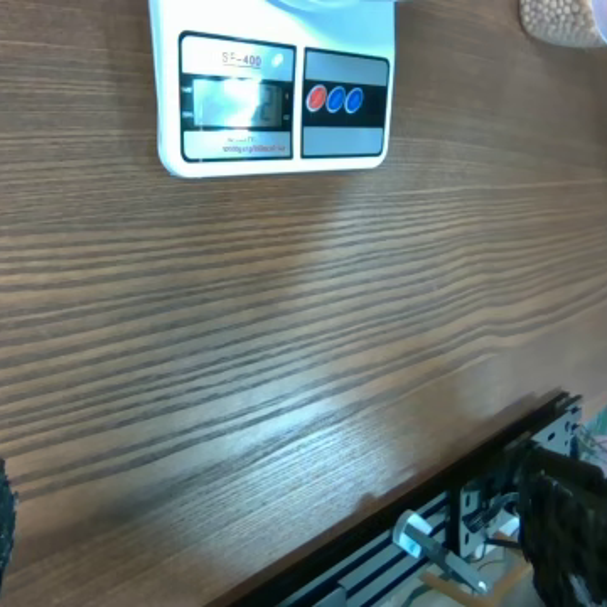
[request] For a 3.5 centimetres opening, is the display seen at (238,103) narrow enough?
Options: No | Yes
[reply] Yes
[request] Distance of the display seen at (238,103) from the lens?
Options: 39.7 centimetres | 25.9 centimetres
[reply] 25.9 centimetres
